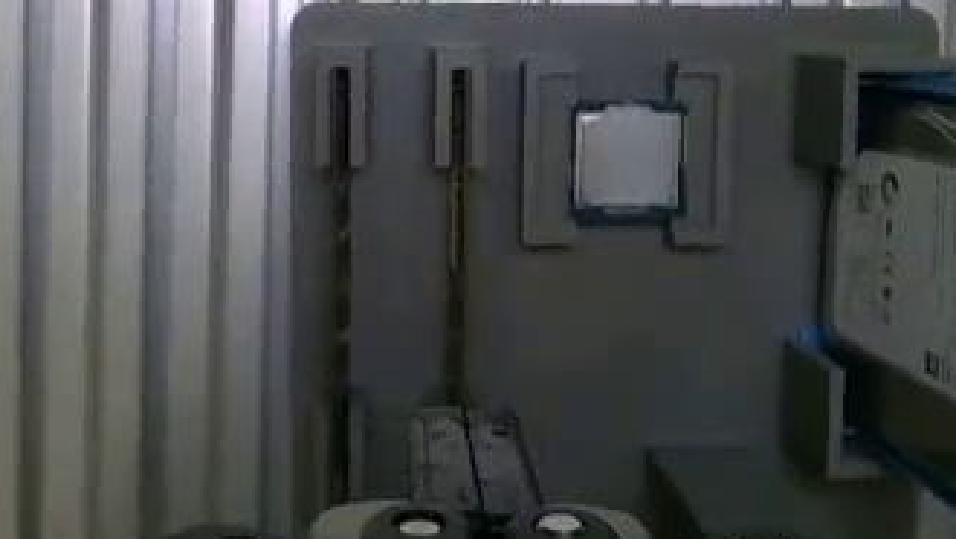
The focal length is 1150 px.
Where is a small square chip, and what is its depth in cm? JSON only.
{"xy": [624, 160], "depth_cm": 35.3}
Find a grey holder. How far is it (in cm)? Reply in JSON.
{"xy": [612, 349], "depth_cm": 37.0}
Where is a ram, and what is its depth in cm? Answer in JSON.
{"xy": [459, 276], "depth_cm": 36.4}
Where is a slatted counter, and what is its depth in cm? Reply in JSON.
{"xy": [30, 149], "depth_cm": 37.0}
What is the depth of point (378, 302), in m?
0.37
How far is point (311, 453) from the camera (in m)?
0.36
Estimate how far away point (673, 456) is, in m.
0.37
